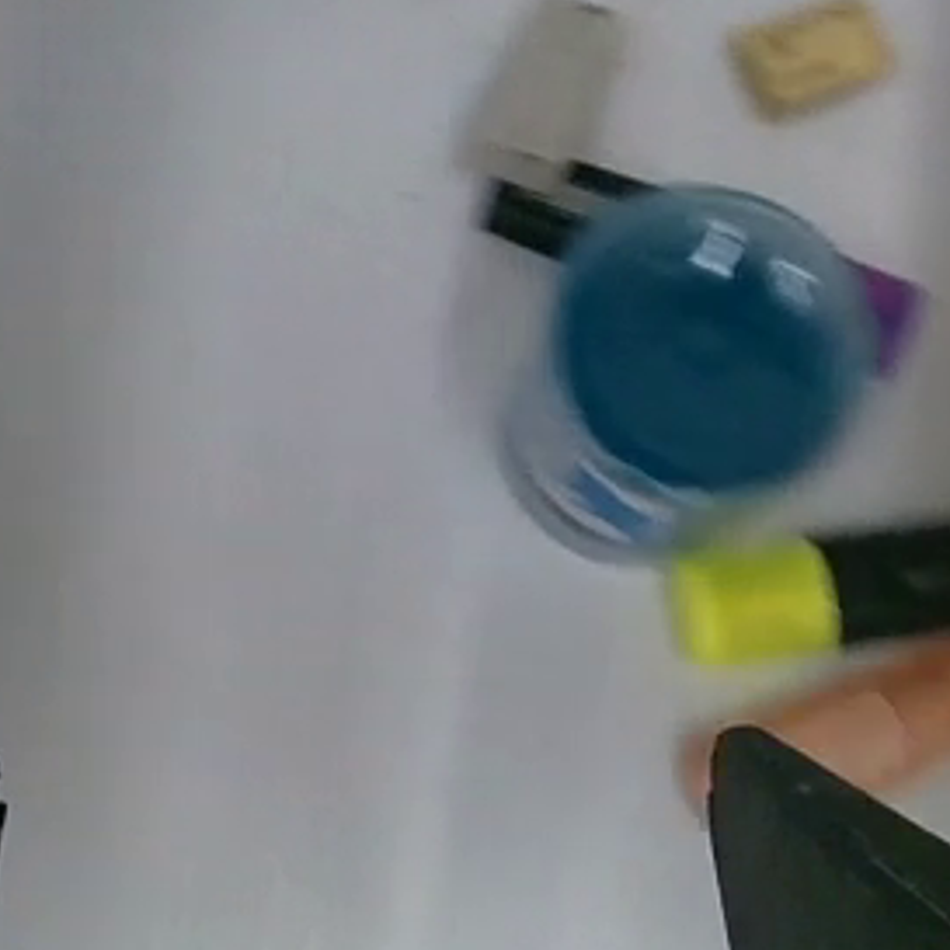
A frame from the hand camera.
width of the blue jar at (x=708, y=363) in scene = 2.3 inches
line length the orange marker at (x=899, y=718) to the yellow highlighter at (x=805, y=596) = 1.4 inches
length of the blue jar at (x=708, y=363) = 3.2 inches
